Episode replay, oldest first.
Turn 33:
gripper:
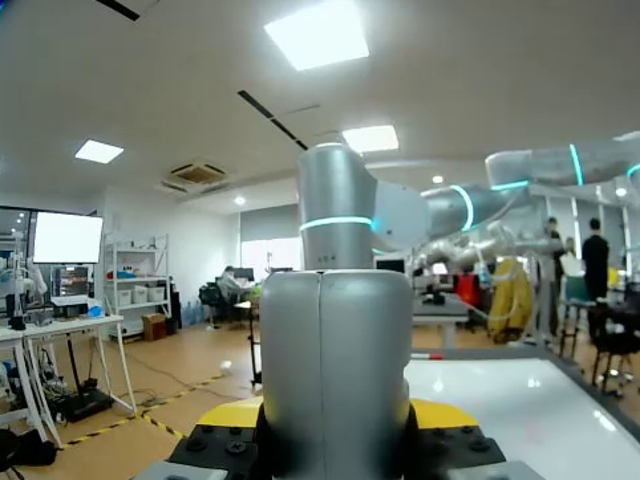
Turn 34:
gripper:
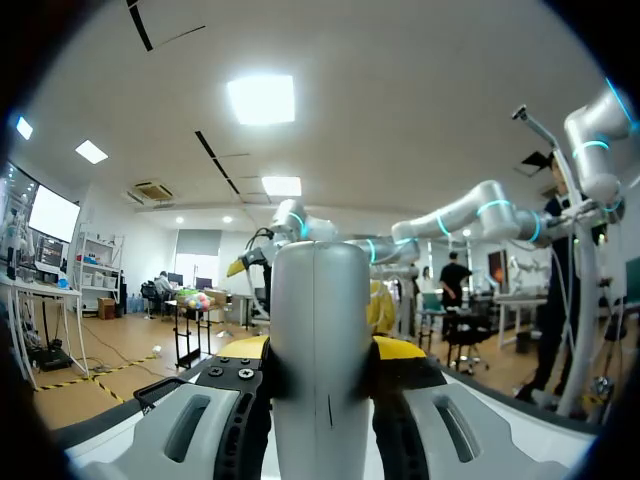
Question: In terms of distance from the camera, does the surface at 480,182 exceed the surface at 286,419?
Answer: yes

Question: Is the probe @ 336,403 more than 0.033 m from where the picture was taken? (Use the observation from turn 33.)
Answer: yes

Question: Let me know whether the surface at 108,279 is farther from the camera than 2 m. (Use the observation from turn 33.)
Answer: yes

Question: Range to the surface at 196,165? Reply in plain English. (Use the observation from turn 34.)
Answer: Roughly 2.52 m.

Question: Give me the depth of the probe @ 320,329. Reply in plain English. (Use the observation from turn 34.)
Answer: That's 0.08 m.

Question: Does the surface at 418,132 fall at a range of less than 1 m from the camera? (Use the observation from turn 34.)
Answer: no

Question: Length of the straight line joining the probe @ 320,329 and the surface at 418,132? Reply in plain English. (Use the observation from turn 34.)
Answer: 2.55 m

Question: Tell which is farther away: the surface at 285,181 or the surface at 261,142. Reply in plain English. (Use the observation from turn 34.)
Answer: I'd go with the surface at 285,181.

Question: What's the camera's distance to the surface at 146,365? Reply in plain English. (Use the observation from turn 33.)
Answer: 2.52 m.

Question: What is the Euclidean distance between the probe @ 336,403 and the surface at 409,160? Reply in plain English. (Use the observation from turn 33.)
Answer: Just about 4.18 m.

